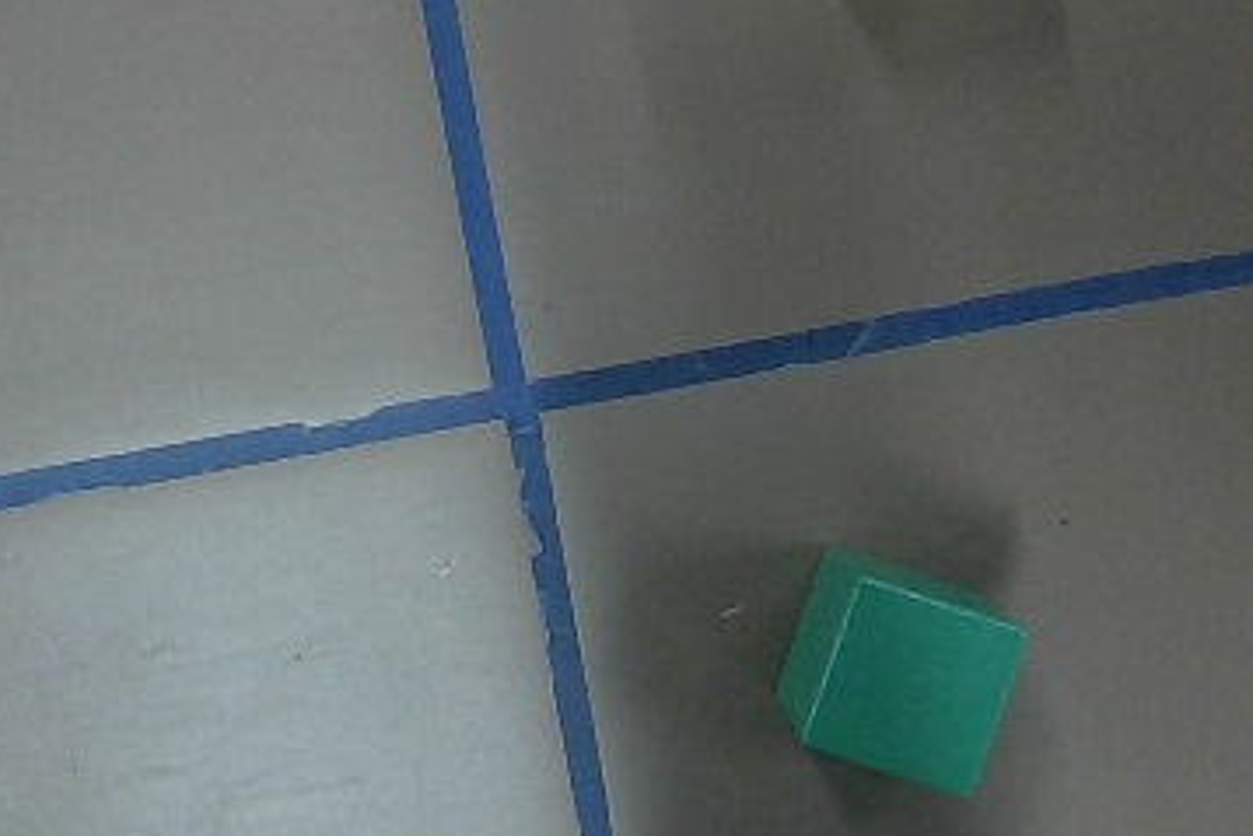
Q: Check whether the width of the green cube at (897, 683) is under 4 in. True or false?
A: true
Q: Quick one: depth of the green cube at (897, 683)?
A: approximately 17 in
